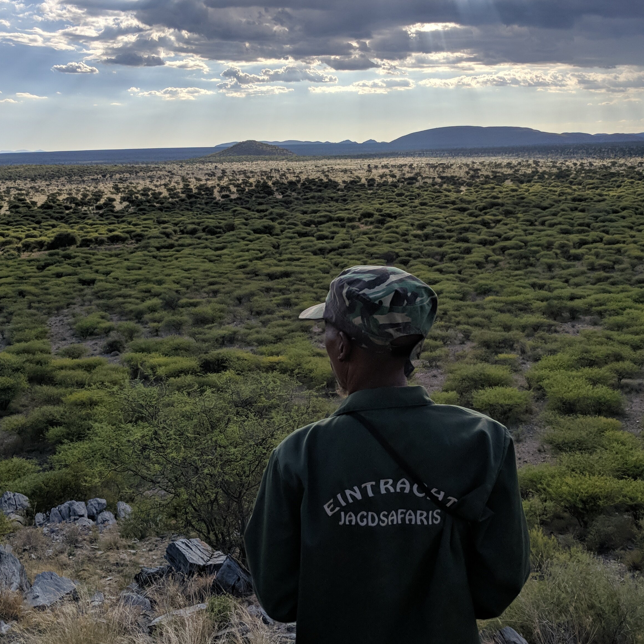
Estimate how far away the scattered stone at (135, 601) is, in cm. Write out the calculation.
Endpoints: (119, 597), (152, 607)
True size ≈ 26.8 cm
Size in pixels = sqrt((152 - 119)^2 + (607 - 597)^2) = 34 px
Focal length ≈ 660 px
Distance from the camera = focal length * true size / size in pixels = 660 * 26.8 / 34 = 520.2 cm
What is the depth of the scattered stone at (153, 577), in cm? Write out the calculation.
Endpoints: (135, 582), (170, 565)
True size ≈ 33.5 cm
Size in pixels = sqrt((170 - 135)^2 + (582 - 565)^2) = 39 px
Distance from the camera = focal length * true size / size in pixels = 660 * 33.5 / 39 = 566.9 cm
